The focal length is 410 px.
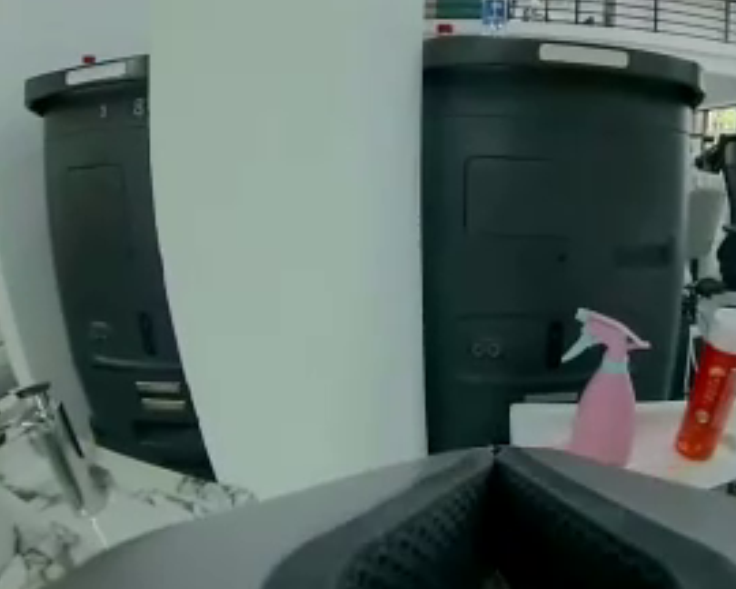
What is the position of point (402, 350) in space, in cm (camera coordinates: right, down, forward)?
(4.0, 7.0, 51.6)

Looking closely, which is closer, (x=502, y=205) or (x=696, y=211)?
(x=502, y=205)

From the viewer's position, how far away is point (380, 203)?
41.2 centimetres

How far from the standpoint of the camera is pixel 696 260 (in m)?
1.297

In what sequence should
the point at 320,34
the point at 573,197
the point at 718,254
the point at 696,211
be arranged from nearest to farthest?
the point at 320,34
the point at 573,197
the point at 696,211
the point at 718,254

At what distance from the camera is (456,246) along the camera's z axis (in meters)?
0.616

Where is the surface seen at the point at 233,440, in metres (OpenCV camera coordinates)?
(-0.152, 0.159, 0.463)

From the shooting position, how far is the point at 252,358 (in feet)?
1.368

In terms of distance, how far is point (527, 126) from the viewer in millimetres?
518

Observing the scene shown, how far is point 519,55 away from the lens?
1.471ft

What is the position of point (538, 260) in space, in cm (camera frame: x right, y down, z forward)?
(25.7, -5.0, 58.8)

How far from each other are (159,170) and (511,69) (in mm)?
428

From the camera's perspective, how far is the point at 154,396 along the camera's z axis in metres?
0.826

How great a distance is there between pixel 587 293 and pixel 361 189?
1.411 ft

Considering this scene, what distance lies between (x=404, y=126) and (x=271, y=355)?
286 mm

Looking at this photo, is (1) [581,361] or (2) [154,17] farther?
(1) [581,361]

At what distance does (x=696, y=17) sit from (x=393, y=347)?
6766mm

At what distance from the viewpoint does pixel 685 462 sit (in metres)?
0.419

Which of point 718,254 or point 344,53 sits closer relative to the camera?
point 344,53

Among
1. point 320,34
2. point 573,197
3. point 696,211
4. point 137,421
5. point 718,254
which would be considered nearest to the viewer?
point 320,34

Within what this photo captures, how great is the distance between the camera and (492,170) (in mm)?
558

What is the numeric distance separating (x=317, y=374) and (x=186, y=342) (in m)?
0.136

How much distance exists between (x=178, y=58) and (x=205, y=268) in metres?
0.185
